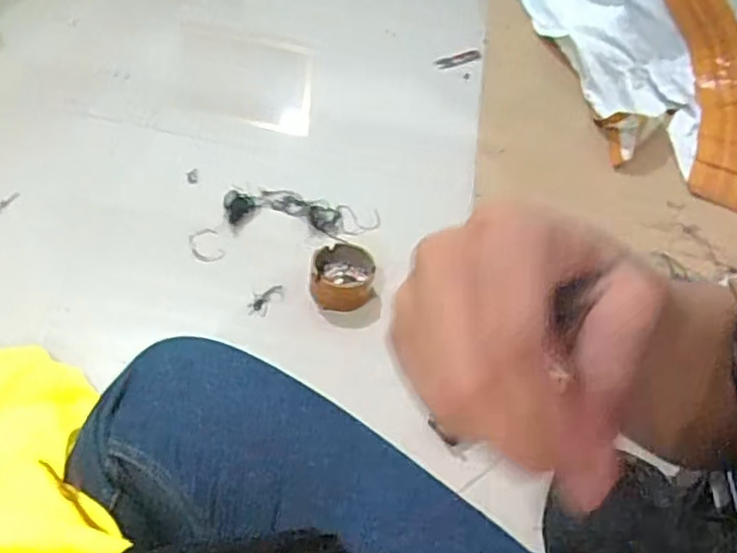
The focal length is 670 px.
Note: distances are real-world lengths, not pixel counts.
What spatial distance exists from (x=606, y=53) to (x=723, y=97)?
26.1 centimetres

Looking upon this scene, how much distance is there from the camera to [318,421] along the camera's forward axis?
1.739 feet

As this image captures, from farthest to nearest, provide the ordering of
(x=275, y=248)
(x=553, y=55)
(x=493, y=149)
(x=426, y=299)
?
(x=553, y=55) > (x=493, y=149) > (x=275, y=248) > (x=426, y=299)

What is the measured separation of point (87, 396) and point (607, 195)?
0.890 meters

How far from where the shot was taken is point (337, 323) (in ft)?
2.834

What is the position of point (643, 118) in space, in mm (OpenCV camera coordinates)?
(518, -299, 1283)

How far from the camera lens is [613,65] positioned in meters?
1.455

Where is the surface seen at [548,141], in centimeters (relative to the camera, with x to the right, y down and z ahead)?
(33.3, -25.0, 124.9)

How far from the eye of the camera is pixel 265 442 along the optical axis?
49.6cm

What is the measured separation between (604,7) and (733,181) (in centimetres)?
58.8

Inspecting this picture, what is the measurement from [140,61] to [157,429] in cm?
92.2

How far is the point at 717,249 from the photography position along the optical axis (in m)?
1.100

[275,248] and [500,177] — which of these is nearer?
[275,248]

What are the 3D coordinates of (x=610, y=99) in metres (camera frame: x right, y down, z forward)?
(0.483, -0.354, 1.354)

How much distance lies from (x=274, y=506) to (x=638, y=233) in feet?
2.773

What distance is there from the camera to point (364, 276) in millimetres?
880

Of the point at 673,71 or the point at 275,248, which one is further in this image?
the point at 673,71

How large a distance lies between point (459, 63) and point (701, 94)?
1.770 ft

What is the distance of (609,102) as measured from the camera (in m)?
1.351

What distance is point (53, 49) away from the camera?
1.196 metres

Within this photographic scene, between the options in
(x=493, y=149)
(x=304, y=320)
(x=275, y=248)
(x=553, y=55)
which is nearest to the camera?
(x=304, y=320)

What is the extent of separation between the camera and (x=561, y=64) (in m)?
1.472

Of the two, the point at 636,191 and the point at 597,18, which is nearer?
the point at 636,191
